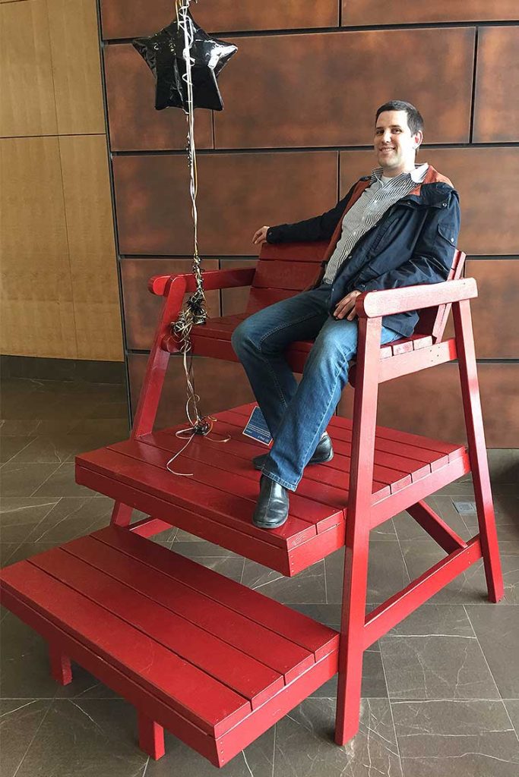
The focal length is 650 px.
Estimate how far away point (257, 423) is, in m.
2.31
